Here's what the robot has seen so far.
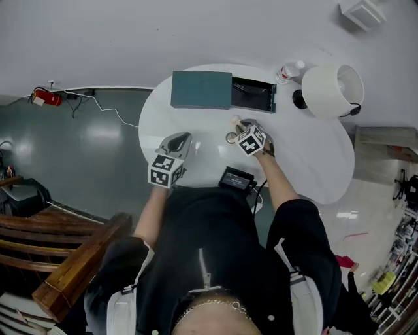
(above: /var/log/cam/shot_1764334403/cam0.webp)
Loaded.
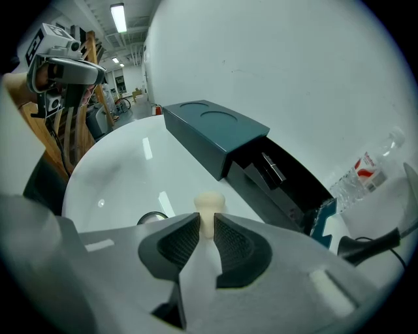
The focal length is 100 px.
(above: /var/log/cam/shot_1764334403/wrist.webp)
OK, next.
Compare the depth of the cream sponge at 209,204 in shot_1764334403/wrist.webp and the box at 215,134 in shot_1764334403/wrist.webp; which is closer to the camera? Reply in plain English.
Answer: the cream sponge
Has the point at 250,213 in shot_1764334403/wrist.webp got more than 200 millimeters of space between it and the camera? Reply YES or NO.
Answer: NO
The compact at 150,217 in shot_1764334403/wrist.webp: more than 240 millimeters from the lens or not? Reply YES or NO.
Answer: NO
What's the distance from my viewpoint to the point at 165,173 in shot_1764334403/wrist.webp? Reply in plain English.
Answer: Roughly 179 millimeters.
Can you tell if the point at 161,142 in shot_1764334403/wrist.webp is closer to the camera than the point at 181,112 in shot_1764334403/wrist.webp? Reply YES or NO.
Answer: NO
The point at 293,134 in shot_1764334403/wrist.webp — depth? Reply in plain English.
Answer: The depth is 204 millimeters.
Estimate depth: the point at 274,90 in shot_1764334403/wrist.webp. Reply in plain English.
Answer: Roughly 199 millimeters.
